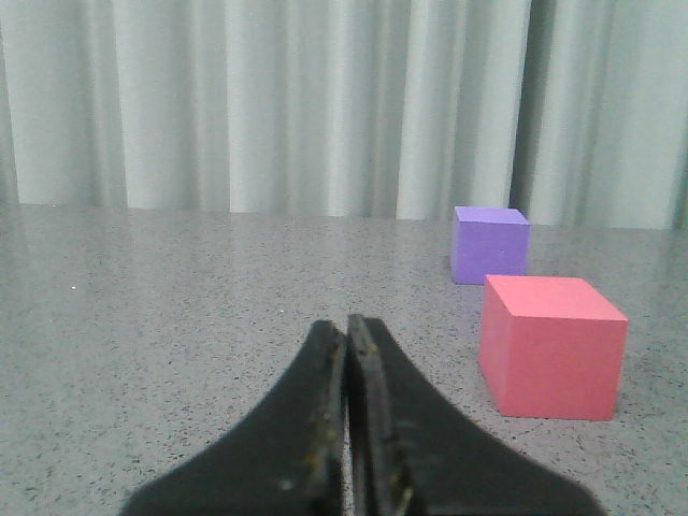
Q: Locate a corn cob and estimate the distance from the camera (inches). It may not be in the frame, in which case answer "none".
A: none
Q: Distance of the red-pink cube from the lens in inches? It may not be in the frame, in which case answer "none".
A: 11.0 inches
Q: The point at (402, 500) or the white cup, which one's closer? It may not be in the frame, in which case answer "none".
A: none
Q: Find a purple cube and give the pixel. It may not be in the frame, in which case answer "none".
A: (491, 243)
